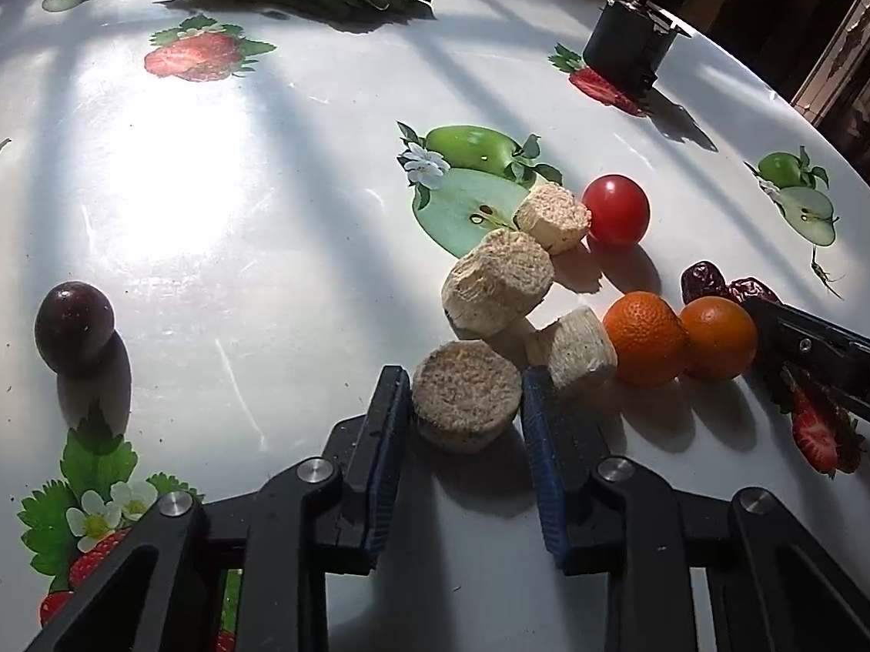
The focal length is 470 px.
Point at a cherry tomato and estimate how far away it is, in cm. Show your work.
Position in the image: (619, 207)
Edge pixels: (610, 174), (625, 246)
Size in pixels = sqrt((625 - 610)^2 + (246 - 174)^2) = 74 px
Real size: about 2.9 cm
Depth = focal length * real size / size in pixels = 470 * 2.9 / 74 = 18.4 cm
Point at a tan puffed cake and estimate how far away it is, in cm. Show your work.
Position in the image: (465, 391)
Edge pixels: (466, 342), (466, 453)
Size in pixels = 453 - 342 = 111 px
Real size: about 2.9 cm
Depth = focal length * real size / size in pixels = 470 * 2.9 / 111 = 12.3 cm
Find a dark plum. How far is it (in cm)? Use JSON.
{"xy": [75, 322], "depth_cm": 8.9}
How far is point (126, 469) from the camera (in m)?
0.088
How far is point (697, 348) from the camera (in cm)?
14.6
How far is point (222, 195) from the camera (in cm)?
15.3
